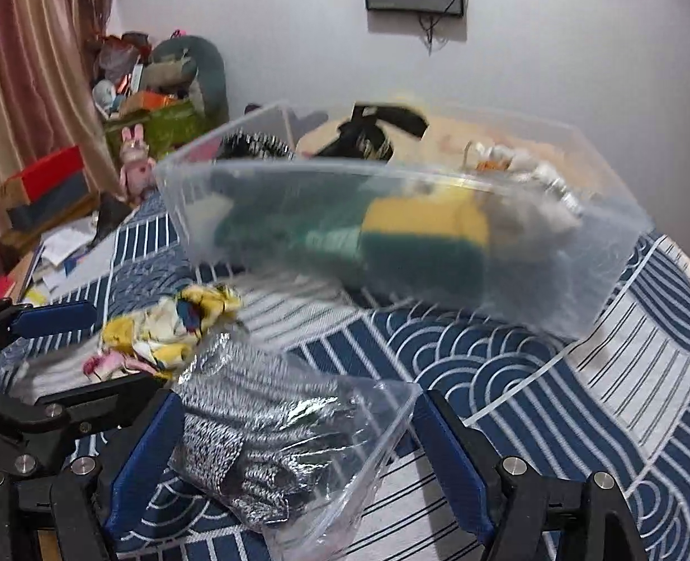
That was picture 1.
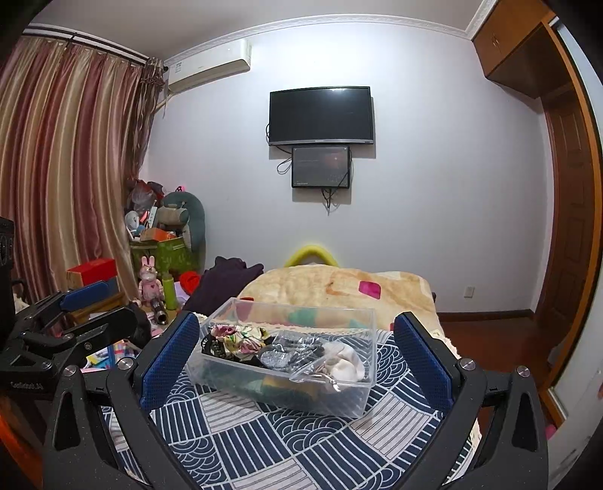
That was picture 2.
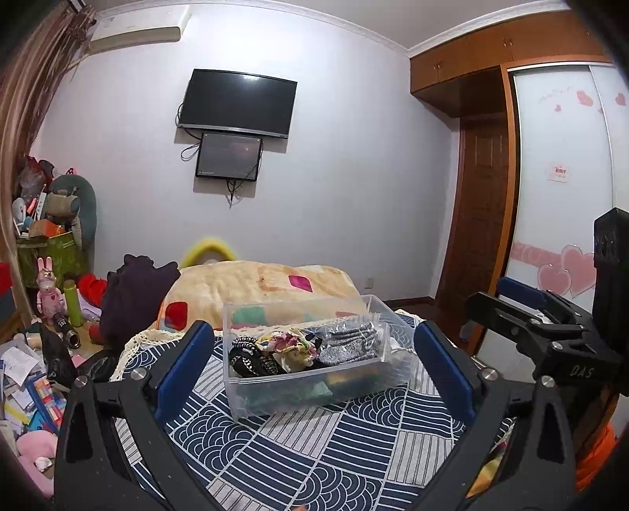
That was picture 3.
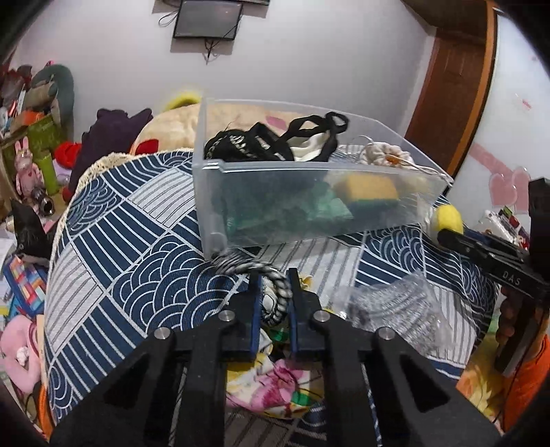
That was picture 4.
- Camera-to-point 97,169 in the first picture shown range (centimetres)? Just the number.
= 136.6
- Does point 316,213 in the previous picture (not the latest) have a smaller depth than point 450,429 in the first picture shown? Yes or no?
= no
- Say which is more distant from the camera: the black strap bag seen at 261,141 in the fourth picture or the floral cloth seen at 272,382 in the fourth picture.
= black strap bag
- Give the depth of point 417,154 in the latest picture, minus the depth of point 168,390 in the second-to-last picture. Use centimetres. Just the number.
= 15.0
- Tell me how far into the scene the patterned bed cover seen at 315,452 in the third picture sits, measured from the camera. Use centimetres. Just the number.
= 19.1
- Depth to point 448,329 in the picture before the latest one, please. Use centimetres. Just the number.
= 188.0
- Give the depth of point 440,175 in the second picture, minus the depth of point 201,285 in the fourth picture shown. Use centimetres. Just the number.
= 121.5
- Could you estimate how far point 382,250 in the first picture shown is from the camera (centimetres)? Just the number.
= 16.2
